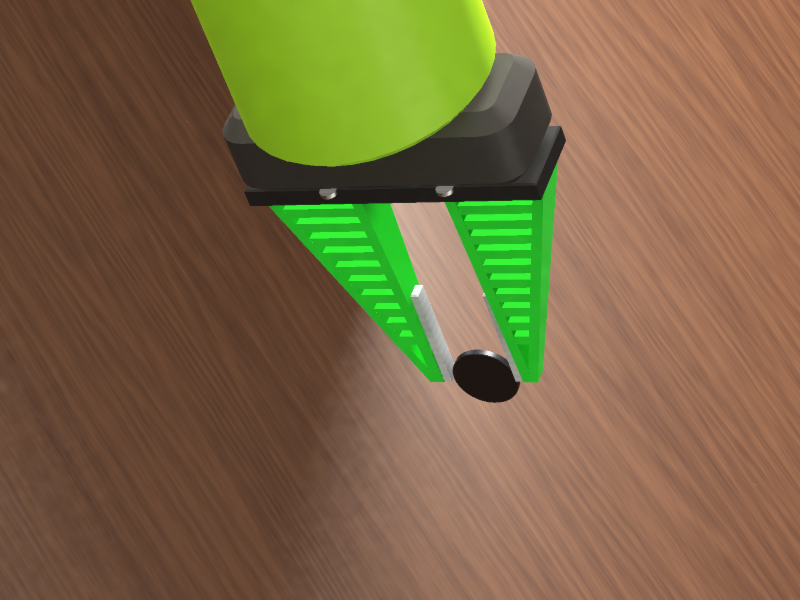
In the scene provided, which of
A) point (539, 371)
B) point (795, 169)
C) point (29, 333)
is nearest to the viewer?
point (539, 371)

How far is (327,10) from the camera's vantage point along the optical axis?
80.0cm

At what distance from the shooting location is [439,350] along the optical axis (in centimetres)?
91.8

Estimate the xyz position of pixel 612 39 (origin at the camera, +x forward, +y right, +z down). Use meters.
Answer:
(2.050, 0.133, -0.162)

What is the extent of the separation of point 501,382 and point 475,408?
0.99 meters

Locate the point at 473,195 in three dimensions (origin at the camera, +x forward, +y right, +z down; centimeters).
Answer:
(85.7, 1.9, -2.7)

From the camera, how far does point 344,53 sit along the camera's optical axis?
31.82 inches

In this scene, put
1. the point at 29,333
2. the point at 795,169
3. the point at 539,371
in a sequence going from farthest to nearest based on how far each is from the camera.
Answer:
the point at 795,169 > the point at 29,333 > the point at 539,371

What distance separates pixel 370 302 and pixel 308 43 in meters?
0.12

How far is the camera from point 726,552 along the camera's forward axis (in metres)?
1.90

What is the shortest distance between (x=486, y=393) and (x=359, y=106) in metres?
0.14

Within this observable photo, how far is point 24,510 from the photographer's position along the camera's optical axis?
1822 mm

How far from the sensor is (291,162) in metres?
0.86

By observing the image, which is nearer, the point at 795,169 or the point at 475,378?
the point at 475,378

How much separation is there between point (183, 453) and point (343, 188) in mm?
1000

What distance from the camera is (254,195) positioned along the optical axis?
883mm

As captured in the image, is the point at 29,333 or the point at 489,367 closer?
the point at 489,367

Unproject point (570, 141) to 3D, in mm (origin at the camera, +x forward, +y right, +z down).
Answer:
(2009, 104, -97)

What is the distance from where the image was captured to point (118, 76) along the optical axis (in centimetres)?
196.2

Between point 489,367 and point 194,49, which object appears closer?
point 489,367

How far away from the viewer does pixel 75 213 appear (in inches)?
75.35

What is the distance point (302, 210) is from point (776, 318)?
1123 millimetres

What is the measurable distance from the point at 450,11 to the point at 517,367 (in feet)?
0.43
